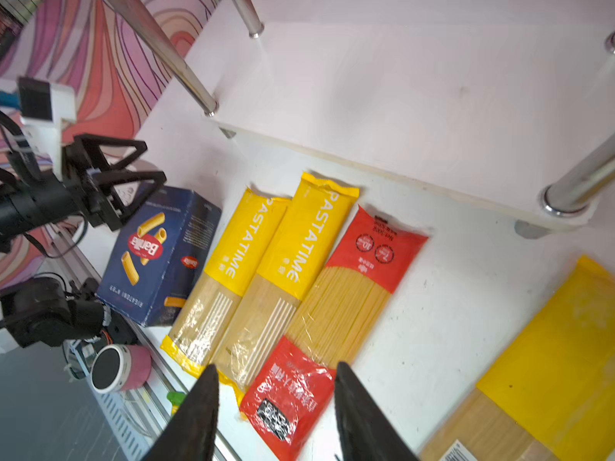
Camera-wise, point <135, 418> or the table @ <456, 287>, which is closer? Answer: The table @ <456, 287>.
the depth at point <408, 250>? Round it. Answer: Around 32 centimetres.
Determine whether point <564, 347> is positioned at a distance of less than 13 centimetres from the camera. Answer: No.
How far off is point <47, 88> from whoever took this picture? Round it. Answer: Around 22 centimetres.
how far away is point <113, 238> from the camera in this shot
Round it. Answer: Around 51 centimetres.
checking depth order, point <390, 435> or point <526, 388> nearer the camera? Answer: Point <390, 435>.
